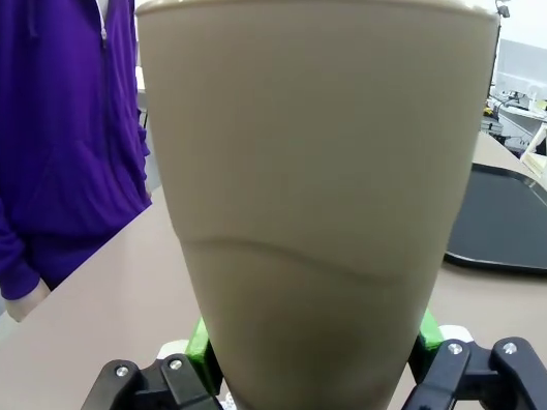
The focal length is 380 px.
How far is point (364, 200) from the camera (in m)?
0.064
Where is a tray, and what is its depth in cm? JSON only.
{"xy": [511, 228], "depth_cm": 42.6}
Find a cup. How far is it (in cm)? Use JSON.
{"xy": [315, 110], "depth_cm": 5.8}
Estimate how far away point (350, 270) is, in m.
0.070
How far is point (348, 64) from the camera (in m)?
0.055
